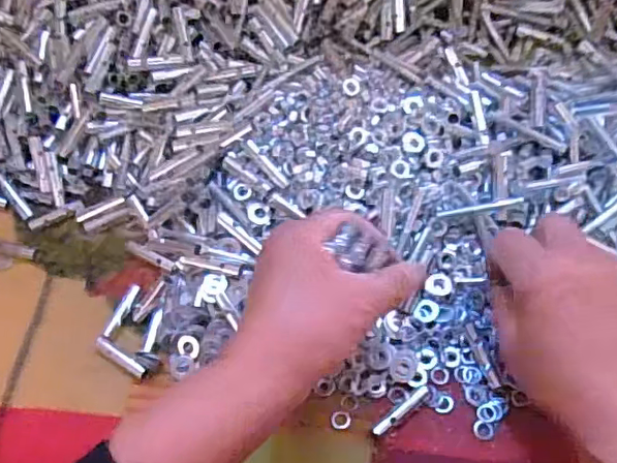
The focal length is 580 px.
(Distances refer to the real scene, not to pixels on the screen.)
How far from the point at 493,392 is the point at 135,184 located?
0.304 meters

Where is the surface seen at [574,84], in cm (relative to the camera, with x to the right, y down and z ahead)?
(20.4, -11.1, 46.6)

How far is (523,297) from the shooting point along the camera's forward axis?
310 millimetres

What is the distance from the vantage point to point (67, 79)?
0.473 meters

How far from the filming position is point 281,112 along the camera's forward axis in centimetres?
45.5

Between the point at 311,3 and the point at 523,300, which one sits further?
the point at 311,3

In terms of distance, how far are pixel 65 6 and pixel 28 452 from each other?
0.355 meters

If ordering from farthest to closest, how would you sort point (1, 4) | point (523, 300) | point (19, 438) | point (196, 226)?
point (1, 4)
point (196, 226)
point (19, 438)
point (523, 300)

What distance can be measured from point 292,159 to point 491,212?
144 mm

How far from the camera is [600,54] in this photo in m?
0.496

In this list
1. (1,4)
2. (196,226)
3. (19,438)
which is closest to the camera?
(19,438)

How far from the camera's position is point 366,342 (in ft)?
1.249

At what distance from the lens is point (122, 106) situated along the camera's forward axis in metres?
0.471

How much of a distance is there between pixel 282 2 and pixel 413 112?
0.584ft

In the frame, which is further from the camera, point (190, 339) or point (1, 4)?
point (1, 4)

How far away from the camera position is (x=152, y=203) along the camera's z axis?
455 mm

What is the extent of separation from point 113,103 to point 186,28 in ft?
0.285

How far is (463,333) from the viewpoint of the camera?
378mm

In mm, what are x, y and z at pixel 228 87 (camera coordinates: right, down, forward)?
(-66, -117, 488)

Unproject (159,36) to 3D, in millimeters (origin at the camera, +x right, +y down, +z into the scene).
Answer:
(-122, -157, 487)

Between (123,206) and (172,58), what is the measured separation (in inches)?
4.96

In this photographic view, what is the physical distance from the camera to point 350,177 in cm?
42.2

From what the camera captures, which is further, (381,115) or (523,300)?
(381,115)
